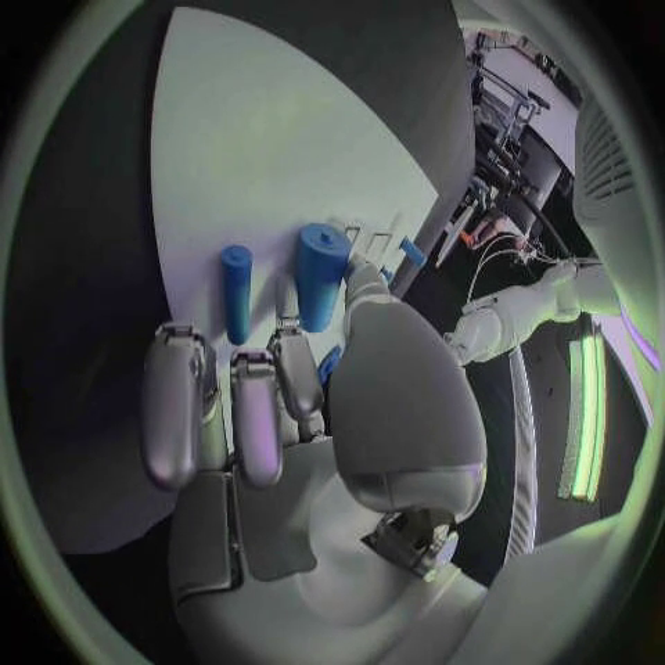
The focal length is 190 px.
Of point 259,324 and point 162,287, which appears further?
point 259,324

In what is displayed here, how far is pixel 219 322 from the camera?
104mm

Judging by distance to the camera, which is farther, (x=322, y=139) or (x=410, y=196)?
(x=410, y=196)

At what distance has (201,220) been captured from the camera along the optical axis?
0.205 ft

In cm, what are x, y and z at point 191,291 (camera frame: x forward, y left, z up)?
(7.7, 6.7, 1.6)

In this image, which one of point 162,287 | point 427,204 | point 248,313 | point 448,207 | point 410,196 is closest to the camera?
point 162,287

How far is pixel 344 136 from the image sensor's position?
8.6 cm

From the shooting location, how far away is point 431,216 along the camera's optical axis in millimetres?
331

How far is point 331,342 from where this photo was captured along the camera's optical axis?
326 mm

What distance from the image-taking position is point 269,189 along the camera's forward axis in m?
0.078

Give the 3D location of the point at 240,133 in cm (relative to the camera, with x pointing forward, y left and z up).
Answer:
(5.2, 3.4, 6.2)

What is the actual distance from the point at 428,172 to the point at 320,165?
0.647 feet

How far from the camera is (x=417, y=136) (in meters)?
0.129

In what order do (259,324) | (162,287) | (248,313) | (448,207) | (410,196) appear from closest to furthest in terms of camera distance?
1. (162,287)
2. (248,313)
3. (259,324)
4. (410,196)
5. (448,207)

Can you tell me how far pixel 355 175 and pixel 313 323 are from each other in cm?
9.5

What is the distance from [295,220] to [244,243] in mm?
34

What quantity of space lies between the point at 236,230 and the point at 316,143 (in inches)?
2.17

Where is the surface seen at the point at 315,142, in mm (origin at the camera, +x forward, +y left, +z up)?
(78, 6, 79)

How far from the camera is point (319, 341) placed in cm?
27.1

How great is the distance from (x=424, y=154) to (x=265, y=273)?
0.206 metres

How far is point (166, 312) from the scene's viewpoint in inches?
2.90

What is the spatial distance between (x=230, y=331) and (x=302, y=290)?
0.054 m

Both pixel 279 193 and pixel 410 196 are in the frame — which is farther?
pixel 410 196
